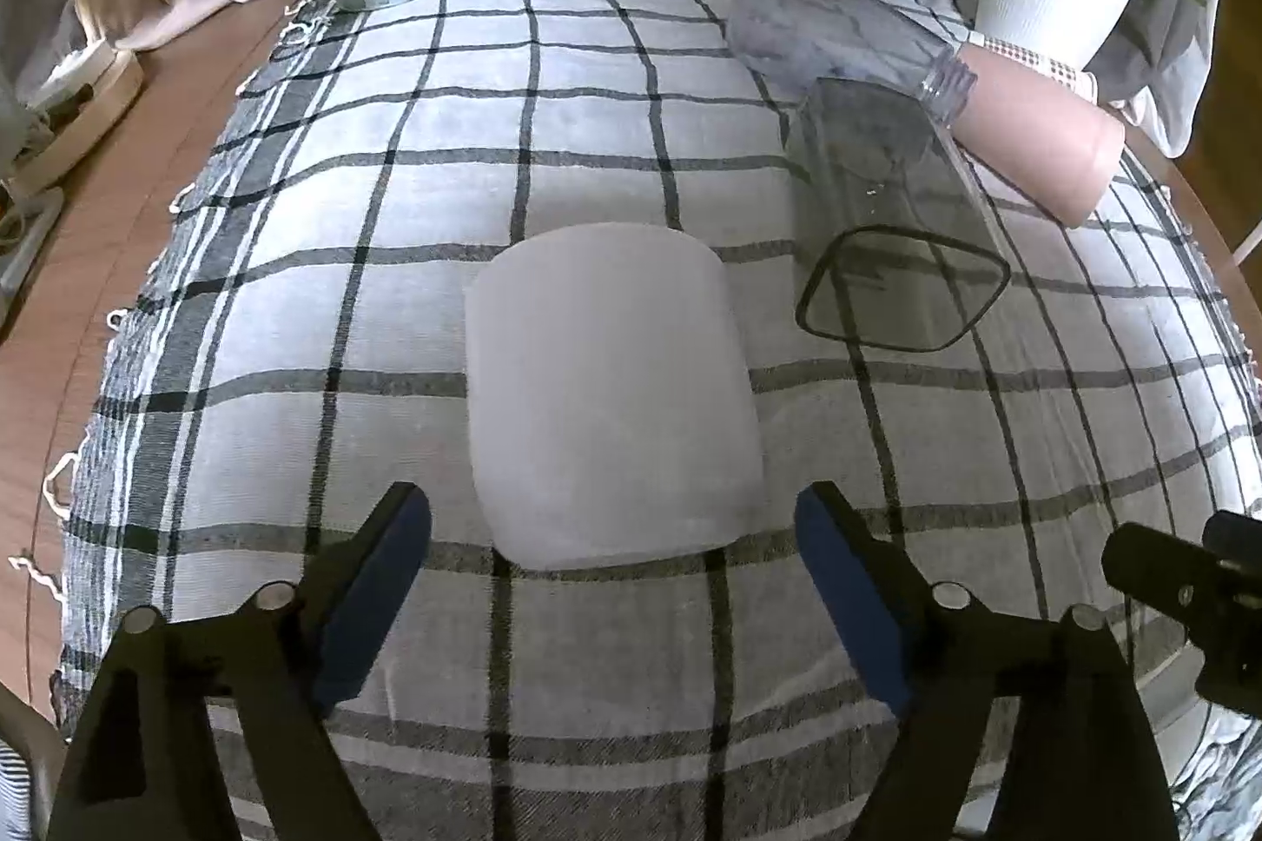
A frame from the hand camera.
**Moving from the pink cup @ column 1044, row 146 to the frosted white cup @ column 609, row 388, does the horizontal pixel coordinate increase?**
No

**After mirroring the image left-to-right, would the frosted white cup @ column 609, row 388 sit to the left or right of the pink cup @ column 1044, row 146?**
Right

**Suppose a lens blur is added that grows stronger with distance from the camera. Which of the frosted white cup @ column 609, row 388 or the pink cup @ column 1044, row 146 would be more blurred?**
The pink cup

